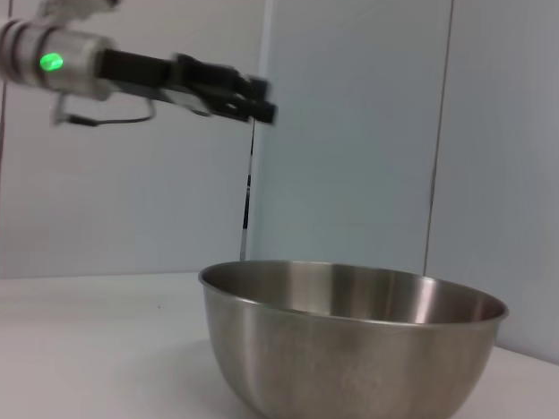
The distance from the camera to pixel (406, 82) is 30in.
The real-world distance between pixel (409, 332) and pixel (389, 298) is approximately 8in.
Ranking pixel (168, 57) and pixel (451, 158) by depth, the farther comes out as pixel (168, 57).
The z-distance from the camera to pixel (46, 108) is 30in.
